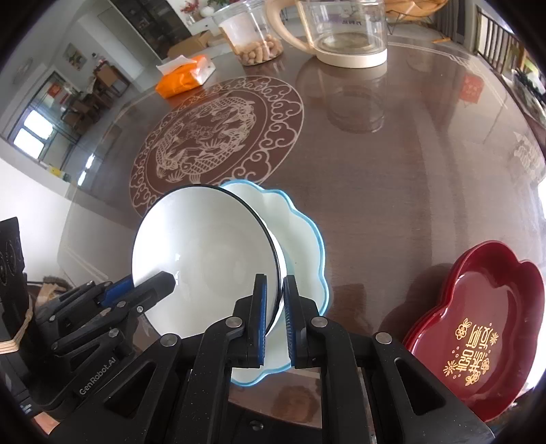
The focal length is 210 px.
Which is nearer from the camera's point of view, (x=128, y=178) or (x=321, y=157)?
(x=321, y=157)

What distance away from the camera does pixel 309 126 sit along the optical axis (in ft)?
0.831

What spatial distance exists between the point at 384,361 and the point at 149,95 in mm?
831

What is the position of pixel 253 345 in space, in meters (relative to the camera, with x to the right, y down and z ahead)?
(-0.006, 0.044, 0.069)

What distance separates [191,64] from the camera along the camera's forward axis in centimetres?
36.6

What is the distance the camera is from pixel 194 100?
38.6 cm

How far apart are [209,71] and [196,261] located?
48.6 centimetres

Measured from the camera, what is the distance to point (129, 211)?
0.330 m

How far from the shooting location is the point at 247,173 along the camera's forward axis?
0.847 feet

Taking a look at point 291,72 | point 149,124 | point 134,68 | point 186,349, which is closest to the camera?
point 186,349

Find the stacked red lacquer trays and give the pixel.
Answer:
(484, 328)

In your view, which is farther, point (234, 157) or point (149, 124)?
point (149, 124)

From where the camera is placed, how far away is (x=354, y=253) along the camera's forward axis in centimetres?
18.6

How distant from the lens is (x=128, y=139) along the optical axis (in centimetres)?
45.5

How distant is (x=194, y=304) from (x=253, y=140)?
222 mm

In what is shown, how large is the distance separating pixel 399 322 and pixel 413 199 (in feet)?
0.402

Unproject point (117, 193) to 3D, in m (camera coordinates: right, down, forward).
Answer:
(-0.334, -0.072, 0.372)

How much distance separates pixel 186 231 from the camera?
0.519 ft
